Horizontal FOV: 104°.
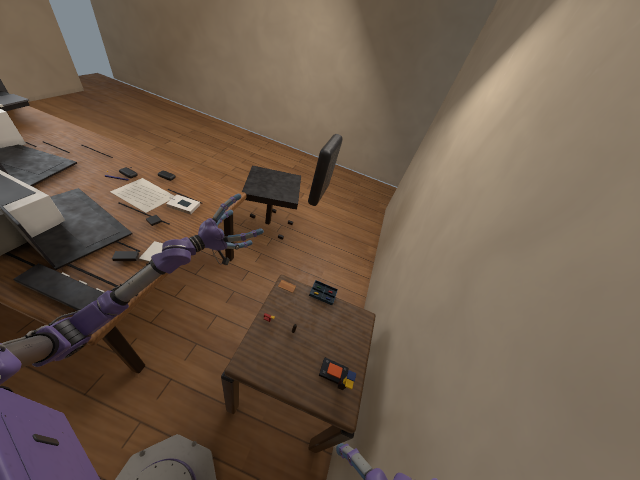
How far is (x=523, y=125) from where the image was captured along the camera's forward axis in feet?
2.907

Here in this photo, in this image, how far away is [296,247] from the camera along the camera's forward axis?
8.555 ft

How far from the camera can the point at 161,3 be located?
3405mm

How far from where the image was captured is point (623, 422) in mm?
341

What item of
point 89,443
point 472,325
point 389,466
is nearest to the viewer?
point 472,325

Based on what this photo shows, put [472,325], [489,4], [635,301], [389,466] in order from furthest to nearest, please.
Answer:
[489,4] → [389,466] → [472,325] → [635,301]

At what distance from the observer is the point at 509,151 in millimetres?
908

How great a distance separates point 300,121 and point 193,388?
3.609 meters

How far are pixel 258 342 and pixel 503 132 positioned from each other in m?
1.376

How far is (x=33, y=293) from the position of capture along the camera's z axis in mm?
1068

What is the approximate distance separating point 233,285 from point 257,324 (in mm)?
1041

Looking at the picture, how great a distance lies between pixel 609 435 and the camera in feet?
1.148

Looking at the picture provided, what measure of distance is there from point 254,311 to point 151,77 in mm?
4527

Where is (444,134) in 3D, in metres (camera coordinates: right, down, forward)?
(0.971, -0.823, 1.938)

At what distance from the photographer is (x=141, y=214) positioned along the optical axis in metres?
1.497

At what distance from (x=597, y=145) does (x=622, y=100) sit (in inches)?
3.93

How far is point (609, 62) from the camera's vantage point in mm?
618

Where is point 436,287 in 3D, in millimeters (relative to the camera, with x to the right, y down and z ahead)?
(489, 199, 1043)

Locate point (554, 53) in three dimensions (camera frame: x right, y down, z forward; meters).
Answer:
(0.826, -0.657, 0.876)

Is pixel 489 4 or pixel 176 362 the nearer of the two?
pixel 176 362

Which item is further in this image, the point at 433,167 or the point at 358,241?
the point at 358,241

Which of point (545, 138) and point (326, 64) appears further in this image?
point (326, 64)

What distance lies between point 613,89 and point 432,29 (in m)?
2.986
